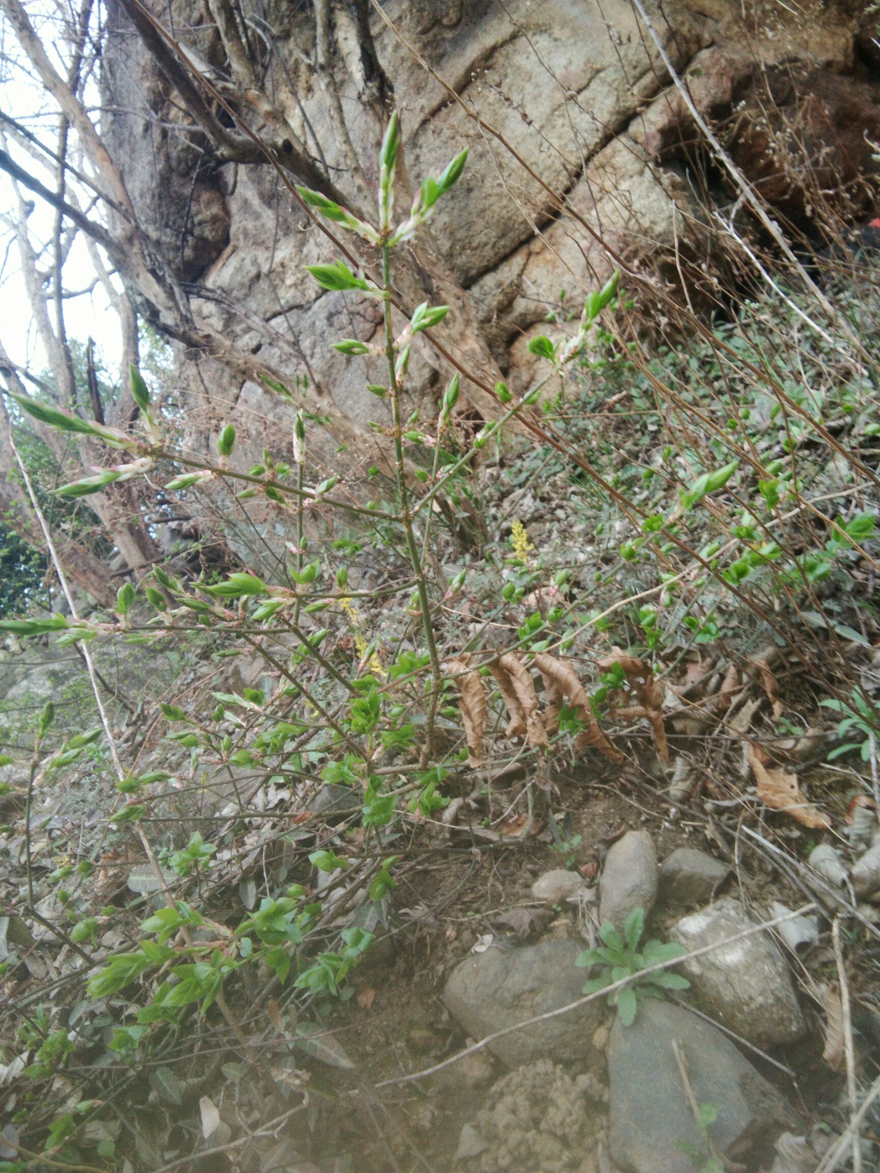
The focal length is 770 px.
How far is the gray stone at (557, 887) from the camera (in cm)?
60.9
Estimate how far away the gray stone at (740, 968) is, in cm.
50.1
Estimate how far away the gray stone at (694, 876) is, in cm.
57.2
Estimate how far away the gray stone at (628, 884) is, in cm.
57.6
